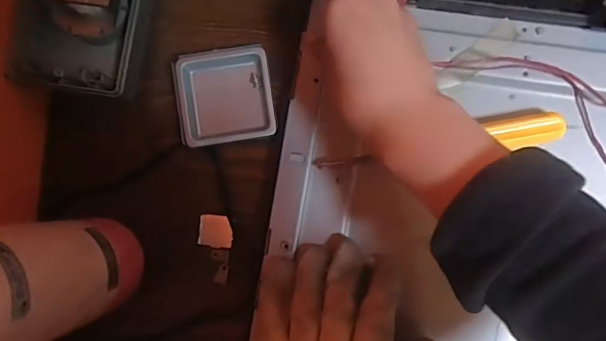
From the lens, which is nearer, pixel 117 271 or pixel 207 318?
pixel 117 271

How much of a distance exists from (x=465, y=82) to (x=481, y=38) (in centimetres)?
3.2

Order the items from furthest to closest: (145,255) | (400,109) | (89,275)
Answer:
1. (145,255)
2. (89,275)
3. (400,109)

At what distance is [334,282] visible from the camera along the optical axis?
31.0 centimetres

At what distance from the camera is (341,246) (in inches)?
12.61

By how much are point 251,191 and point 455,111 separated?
0.175 meters

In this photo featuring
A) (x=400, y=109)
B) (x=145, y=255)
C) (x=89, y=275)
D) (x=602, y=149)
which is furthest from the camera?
(x=145, y=255)

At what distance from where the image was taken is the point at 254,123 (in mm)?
357

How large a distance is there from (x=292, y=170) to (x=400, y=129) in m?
0.116

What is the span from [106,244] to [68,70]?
0.423ft

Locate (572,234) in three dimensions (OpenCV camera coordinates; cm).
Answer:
(10.6, 2.5, 18.4)

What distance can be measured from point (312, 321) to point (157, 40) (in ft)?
0.794

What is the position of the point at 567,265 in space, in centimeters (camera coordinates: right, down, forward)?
(10.1, 3.6, 18.0)

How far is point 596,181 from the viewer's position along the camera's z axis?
317mm

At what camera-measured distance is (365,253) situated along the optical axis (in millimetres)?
327

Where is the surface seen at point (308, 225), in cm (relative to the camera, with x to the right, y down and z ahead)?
(0.4, 3.9, 33.5)

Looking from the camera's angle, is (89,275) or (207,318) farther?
(207,318)

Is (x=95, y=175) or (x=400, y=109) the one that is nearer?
(x=400, y=109)

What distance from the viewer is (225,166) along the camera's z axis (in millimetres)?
364

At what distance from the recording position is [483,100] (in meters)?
0.326

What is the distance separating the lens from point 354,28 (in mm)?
251

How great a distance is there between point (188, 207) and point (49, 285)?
0.419 feet

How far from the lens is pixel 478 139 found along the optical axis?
0.763 feet
